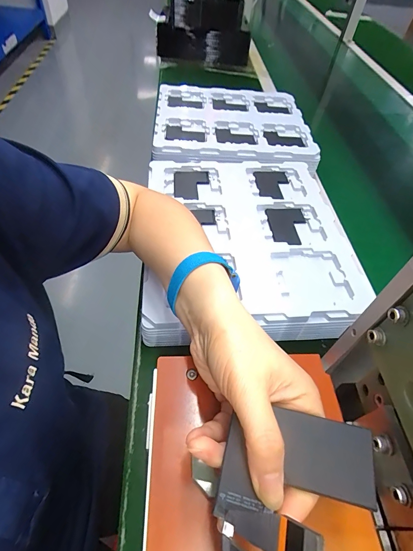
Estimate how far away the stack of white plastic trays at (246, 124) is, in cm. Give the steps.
Opposite edges: (152, 135), (320, 151)
Actual size ≈ 34.7 cm
Size in pixels = √((320 − 152)² + (151 − 135)²) = 169 px
Focal length ≈ 310 px
Distance from the camera = focal length × actual size / size in pixels = 310 × 34.7 / 169 = 63.7 cm
